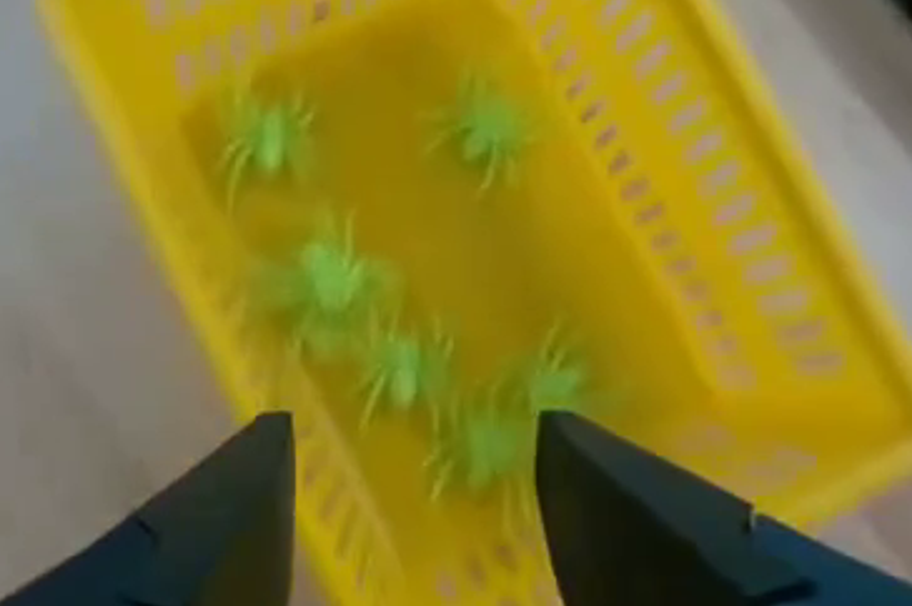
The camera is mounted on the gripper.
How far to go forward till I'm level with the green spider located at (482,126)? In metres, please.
That'd be 0.11 m.
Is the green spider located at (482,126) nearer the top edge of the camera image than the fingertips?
Yes.
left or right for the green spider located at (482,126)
Right, I think.
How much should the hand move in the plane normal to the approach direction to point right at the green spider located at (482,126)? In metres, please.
Go 0.02 m to the right and 0.03 m up.
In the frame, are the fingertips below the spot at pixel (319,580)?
No.
